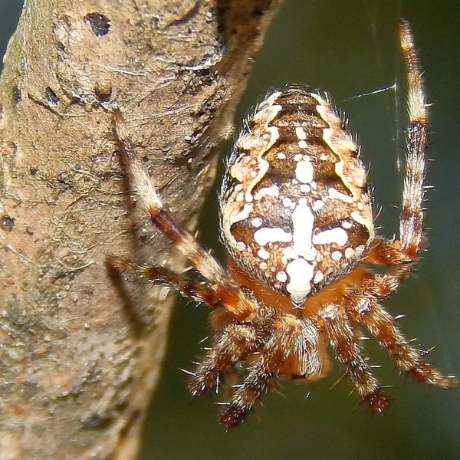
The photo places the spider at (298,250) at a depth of 3 cm.
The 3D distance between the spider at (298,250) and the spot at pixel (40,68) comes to 1 cm.
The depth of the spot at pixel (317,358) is 4 cm.
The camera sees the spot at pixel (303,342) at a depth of 4 cm.
